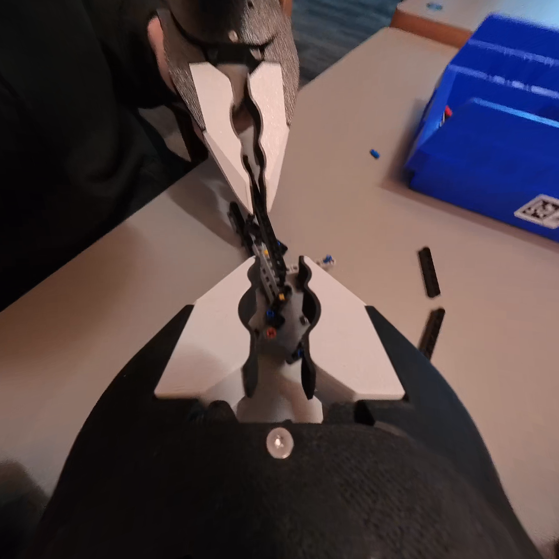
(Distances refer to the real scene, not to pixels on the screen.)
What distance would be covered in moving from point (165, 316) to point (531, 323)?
0.334 m

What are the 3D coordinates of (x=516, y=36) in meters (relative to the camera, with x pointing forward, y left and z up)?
(0.279, -0.282, 0.289)

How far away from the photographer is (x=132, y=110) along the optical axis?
0.308 m

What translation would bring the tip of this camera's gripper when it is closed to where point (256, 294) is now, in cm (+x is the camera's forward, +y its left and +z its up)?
(6.7, 2.1, -2.8)

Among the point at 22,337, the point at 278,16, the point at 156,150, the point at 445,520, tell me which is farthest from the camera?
the point at 156,150

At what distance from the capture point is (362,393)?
2.49 inches

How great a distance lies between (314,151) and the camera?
0.310 meters

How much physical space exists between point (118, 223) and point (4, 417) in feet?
0.604

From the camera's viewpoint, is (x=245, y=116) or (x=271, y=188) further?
(x=245, y=116)

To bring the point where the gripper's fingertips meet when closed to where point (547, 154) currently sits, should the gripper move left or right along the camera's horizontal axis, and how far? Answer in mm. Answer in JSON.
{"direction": "right", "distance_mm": 226}

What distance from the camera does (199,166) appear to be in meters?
0.288

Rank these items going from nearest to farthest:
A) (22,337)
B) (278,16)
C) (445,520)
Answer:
(445,520)
(278,16)
(22,337)

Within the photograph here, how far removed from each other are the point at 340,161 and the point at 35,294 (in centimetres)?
35.2

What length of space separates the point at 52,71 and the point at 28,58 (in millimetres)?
16

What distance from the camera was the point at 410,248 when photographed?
24.9 cm

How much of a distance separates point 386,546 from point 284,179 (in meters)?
0.298

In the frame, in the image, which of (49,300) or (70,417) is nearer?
(70,417)

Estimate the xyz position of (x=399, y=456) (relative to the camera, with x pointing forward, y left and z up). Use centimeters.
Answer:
(4.8, -2.4, -3.6)

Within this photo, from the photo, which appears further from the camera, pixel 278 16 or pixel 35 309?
pixel 35 309

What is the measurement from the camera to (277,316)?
168 millimetres

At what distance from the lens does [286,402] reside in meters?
0.181

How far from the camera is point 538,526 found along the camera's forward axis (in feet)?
0.509

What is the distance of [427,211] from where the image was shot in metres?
0.273

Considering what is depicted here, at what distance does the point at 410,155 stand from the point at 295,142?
0.145 meters

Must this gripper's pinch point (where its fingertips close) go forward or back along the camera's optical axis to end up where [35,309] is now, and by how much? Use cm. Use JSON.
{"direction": "forward", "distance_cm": 4.9}

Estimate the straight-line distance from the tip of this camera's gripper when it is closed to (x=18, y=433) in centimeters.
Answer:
22.0

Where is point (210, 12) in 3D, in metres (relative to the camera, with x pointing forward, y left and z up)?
(0.151, 0.044, 0.172)
